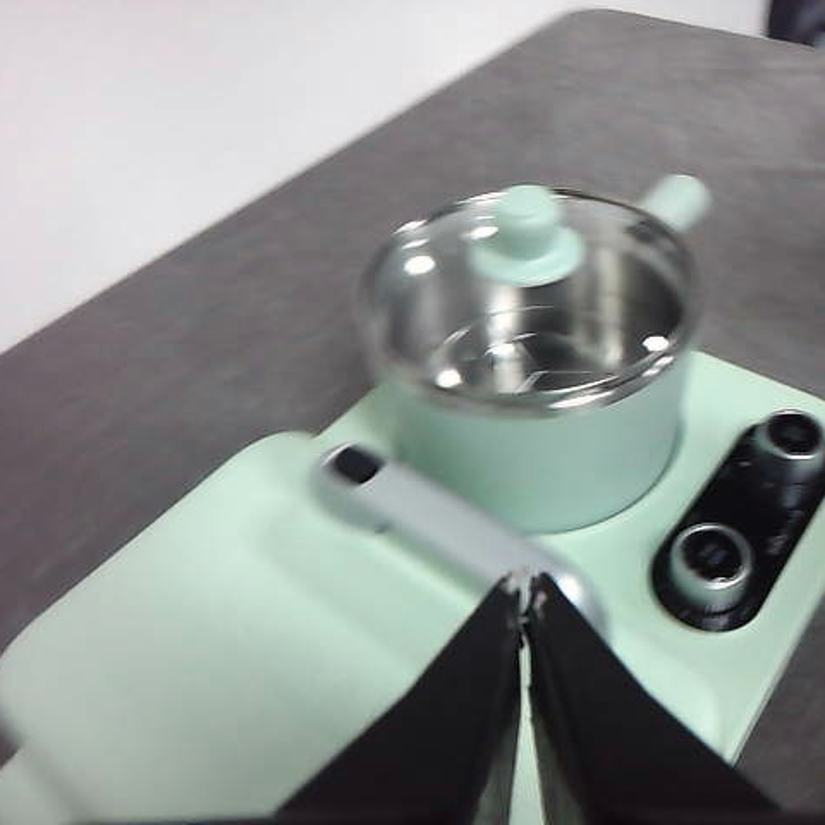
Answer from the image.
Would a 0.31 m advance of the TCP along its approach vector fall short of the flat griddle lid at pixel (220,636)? nope
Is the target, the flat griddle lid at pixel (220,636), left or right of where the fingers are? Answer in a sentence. The flat griddle lid at pixel (220,636) lies to the gripper's left.
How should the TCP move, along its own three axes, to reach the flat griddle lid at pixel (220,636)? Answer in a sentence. Using the gripper's own axes, the move from the fingertips to the flat griddle lid at pixel (220,636) is 0.120 m to the left, 0.120 m down and 0.145 m forward.
